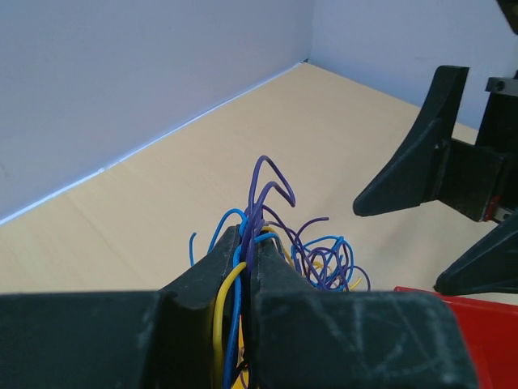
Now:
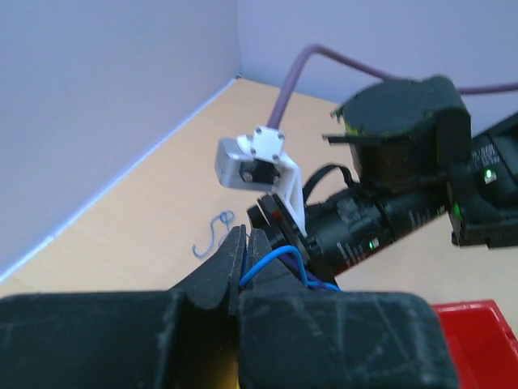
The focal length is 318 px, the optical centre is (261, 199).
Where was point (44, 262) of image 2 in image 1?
[92, 189]
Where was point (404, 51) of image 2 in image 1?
[484, 50]
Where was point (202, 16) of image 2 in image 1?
out of view
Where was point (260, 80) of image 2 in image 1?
[325, 68]
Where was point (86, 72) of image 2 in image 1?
[162, 22]
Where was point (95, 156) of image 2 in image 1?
[156, 105]
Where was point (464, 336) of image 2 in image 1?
[490, 343]
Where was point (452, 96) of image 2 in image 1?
moved
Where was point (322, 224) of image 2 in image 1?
moved
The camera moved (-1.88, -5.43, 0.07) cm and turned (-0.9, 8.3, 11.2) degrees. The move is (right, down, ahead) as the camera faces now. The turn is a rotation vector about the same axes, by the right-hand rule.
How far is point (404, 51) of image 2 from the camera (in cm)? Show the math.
In image 1: (484, 50)
Lens distortion: small
With the camera's turn undone = (484, 50) rotated by (0.9, -8.3, -11.2) degrees = (393, 22)
Disparity in y = 22 - 51 = -29 px
Pixels from centre = 22 - 199 = -177 px
Depth = (focal length * move down - pixels from centre * move ahead) / disparity = (318 * (-5.43) - (-177) * 0.07) / (-29) = (-1726.74 - (-12.39)) / (-29) = -1714.35 / (-29) = 59.1 cm
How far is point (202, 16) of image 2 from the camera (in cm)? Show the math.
In image 1: out of view, so can't triangulate
Depth by eye ≈ 59.4 cm
